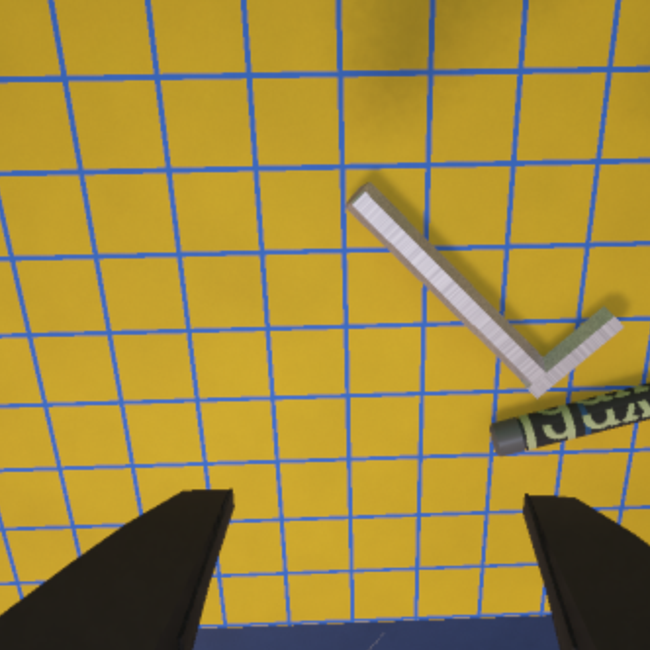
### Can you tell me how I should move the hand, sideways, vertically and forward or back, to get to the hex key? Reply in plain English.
Move the gripper 1.1 inches right, 0.2 inches up and 3.6 inches forward.

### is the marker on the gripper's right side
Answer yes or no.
yes

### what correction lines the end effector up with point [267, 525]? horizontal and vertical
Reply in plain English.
Approximately 1.5 inches left and 3.2 inches down.

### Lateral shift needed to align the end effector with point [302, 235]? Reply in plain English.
It's 0.9 inches left.

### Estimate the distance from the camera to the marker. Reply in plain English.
8.5 inches from the camera.

